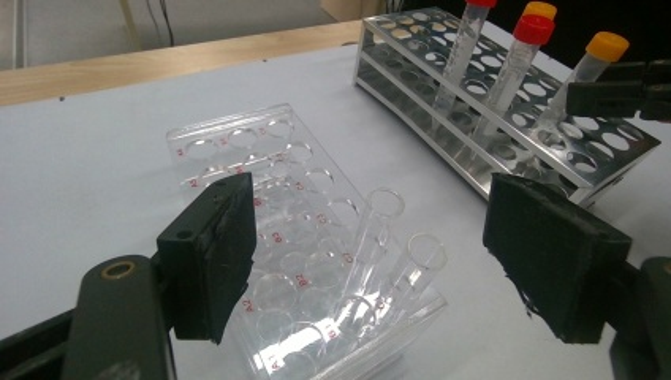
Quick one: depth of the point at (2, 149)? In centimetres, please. About 26.1 centimetres from the camera.
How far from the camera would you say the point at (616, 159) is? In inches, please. Around 9.1 inches.
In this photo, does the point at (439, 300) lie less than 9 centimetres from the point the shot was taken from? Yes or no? no
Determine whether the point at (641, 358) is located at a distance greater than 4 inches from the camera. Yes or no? no
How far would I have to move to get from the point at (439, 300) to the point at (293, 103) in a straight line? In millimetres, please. Looks like 256 millimetres.
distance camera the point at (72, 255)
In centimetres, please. I'd say 21.4 centimetres.
